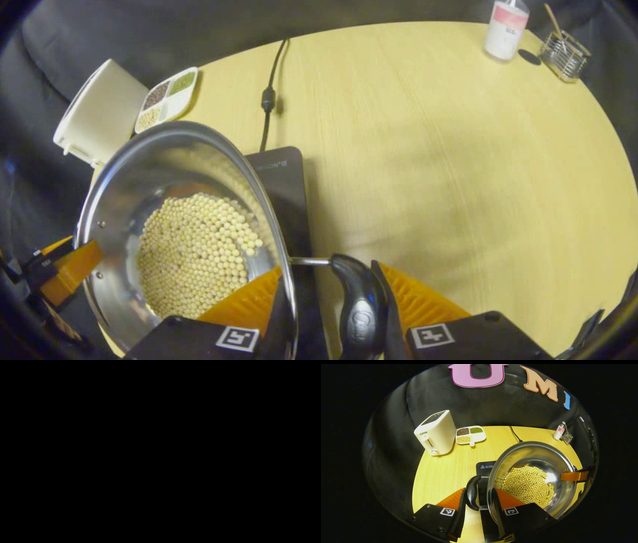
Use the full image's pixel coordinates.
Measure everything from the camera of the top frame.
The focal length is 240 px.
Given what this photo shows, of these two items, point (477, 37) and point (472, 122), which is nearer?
point (472, 122)

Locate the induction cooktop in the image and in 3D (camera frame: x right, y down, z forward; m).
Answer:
[287, 195], at (-0.027, 0.016, 0.206)

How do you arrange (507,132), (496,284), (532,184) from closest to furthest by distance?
1. (496,284)
2. (532,184)
3. (507,132)

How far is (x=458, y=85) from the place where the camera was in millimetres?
279

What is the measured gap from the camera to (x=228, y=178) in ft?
0.552

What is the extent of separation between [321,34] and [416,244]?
0.452 meters

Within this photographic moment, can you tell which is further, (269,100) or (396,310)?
(269,100)

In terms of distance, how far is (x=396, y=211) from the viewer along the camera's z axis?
0.232 metres

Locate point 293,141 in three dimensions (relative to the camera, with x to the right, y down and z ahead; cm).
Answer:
(-3.2, -5.6, 29.5)

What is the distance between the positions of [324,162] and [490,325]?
24.2 centimetres

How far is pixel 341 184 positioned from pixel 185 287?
0.202 m

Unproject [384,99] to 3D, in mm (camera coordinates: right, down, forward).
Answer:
(87, -123, 295)

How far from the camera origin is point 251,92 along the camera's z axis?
34.8 centimetres

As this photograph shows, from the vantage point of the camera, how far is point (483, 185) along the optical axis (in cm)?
21.9

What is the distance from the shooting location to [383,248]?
0.220 metres

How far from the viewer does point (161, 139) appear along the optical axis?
0.523 feet

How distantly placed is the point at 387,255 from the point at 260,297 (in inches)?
5.96

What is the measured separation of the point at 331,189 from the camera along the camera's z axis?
25.8 centimetres
